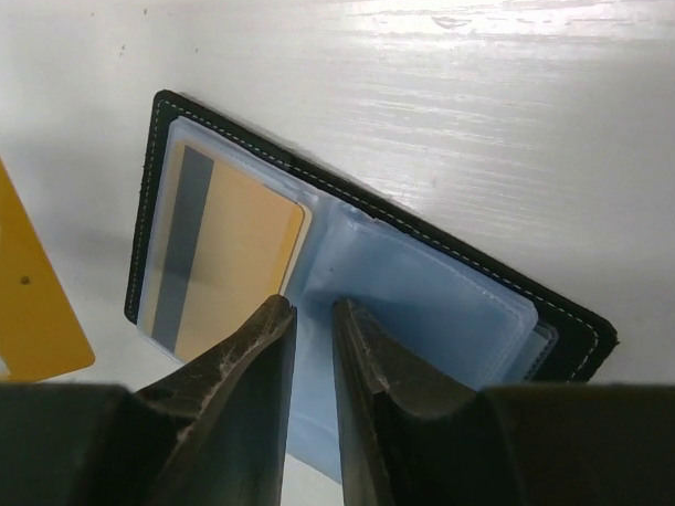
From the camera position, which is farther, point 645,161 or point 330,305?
point 330,305

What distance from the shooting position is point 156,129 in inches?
6.75

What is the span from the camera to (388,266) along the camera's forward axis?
0.455 feet

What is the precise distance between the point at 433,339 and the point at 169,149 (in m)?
0.110

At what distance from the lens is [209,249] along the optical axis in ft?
0.557

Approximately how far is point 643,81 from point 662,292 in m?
0.050

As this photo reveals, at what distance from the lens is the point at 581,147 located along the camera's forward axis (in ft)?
0.379

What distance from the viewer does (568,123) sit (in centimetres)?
11.5

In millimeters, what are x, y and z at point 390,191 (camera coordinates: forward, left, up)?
(142, -16, 18)

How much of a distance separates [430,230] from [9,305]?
4.58 inches

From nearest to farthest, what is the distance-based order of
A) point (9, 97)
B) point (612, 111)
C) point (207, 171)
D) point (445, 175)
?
point (612, 111), point (445, 175), point (207, 171), point (9, 97)

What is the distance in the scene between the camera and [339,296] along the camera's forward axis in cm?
15.0

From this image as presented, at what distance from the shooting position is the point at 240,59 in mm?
152

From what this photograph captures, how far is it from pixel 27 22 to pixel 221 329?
0.155m

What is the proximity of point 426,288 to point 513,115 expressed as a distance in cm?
5.1

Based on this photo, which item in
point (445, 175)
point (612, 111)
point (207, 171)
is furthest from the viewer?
point (207, 171)

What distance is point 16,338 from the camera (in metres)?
0.126

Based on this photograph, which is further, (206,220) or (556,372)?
(206,220)

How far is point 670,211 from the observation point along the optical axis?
0.111m

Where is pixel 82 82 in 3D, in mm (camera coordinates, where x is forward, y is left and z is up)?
(189, 104, 70)

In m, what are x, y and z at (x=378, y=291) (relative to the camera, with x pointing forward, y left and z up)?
(0.143, -0.012, -0.011)

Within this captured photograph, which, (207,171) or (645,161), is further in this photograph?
(207,171)

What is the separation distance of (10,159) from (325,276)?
0.609ft
